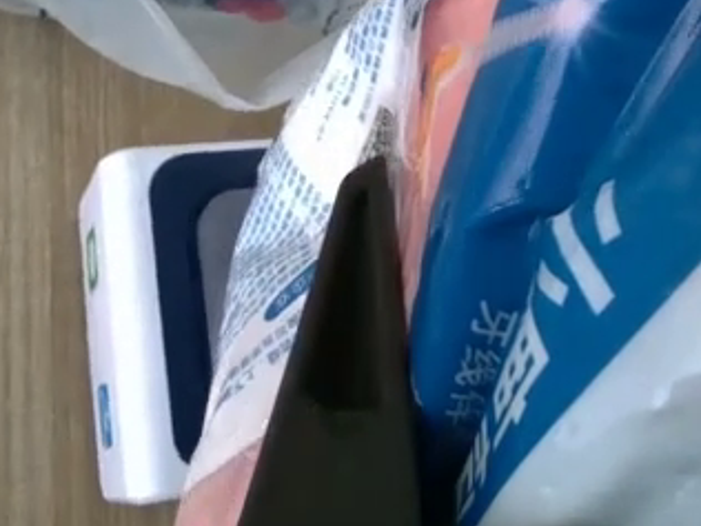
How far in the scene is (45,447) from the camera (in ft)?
0.740

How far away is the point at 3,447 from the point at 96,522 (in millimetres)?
37

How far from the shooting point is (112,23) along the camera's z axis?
23.2 cm

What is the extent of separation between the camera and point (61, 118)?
9.71 inches

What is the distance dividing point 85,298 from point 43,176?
0.046m

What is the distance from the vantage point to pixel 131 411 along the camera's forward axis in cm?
20.6

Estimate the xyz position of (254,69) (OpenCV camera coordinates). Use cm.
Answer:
(-3.7, -7.5, 27.8)

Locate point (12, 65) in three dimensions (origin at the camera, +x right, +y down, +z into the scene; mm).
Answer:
(-115, -68, 244)

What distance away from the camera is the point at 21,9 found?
0.247m

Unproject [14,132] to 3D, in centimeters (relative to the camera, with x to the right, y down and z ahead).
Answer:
(-11.2, -4.4, 24.0)

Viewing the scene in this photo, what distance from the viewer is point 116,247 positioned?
0.210m

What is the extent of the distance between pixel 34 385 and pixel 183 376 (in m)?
0.053

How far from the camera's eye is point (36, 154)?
9.50 inches

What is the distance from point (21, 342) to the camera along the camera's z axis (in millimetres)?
228

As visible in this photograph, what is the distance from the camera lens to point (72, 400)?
23.1cm
